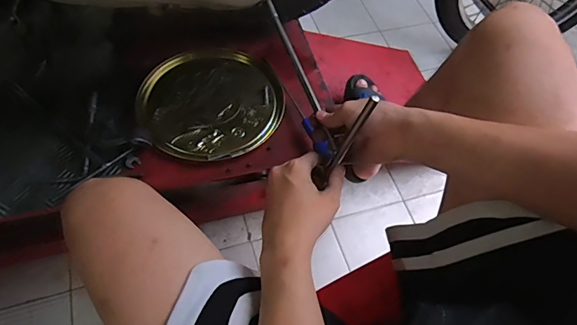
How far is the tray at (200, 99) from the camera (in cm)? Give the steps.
Opposite edges: (135, 104), (285, 104)
Real size ≈ 27.9 cm
Size in the image = 285 − 135 = 150 px
Focal length ≈ 410 px
Distance from the camera = focal length × real size ÷ size in the image = 410 × 27.9 ÷ 150 = 76.3 cm
